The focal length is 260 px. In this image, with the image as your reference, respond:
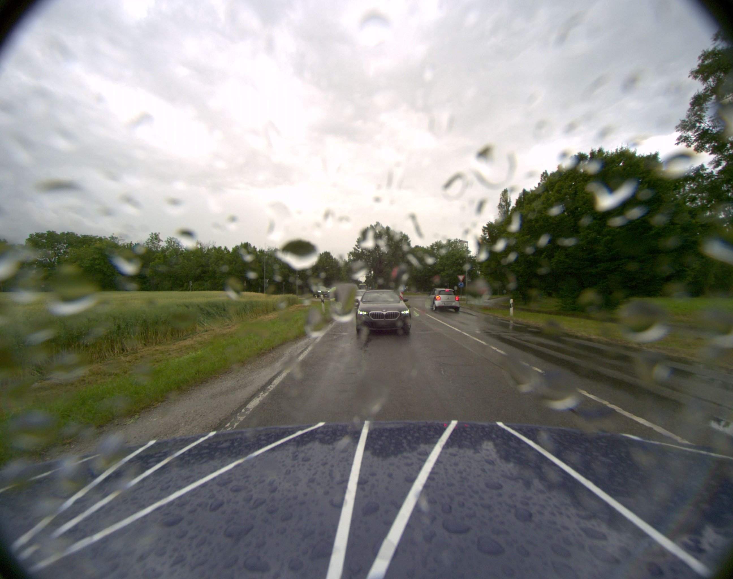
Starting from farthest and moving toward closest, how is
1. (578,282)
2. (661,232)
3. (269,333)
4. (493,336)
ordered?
(578,282) > (661,232) > (269,333) > (493,336)

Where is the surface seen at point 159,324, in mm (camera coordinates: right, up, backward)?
(-6575, -1008, -8122)

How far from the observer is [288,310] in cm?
1808

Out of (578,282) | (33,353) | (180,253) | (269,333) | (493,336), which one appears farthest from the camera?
(180,253)

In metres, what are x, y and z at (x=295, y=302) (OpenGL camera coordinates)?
(-6.23, -0.88, -22.28)

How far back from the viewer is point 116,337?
23.5 feet

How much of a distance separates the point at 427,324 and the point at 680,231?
13.7 m

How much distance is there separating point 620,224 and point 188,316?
2116cm

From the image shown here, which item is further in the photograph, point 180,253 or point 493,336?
point 180,253

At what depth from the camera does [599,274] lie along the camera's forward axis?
14.6 m

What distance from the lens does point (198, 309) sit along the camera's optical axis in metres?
12.6

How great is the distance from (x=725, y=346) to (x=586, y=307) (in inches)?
415

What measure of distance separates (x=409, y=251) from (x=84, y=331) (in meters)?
41.1

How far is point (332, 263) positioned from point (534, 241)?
50.9 meters

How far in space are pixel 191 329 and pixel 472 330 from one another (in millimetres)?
10759

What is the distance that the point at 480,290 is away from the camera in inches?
2634

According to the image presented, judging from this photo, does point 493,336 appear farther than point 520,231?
No

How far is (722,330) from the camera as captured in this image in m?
10.1

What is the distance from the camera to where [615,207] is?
1592 centimetres

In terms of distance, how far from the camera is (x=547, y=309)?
2034 centimetres

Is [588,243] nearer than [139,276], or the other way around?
[588,243]

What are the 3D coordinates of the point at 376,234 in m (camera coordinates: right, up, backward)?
(1.34, 9.42, -41.81)

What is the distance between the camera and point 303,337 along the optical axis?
28.3 feet
